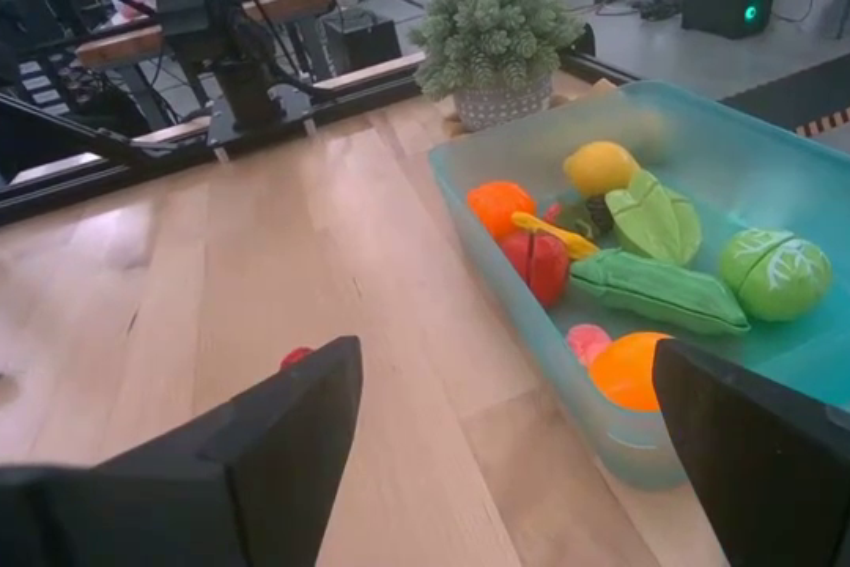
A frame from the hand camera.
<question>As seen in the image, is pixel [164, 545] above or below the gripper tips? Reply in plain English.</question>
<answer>In the image, pixel [164, 545] is below the gripper tips.</answer>
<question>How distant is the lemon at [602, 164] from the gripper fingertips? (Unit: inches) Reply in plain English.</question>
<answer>The Euclidean distance from the gripper fingertips to the lemon at [602, 164] is 11.2 inches.</answer>
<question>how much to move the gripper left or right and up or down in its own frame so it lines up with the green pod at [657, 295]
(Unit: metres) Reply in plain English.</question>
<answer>Aligning the claw with the green pod at [657, 295] in the tool frame takes 0.091 metres right and 0.047 metres down.</answer>
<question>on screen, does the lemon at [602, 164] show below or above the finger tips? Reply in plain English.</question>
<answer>In the 2D image, the lemon at [602, 164] is above the finger tips.</answer>
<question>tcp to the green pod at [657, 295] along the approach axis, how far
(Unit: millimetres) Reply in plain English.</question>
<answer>Along the gripper's pointing direction, the green pod at [657, 295] lies ahead of the fingertips by 155 millimetres.</answer>
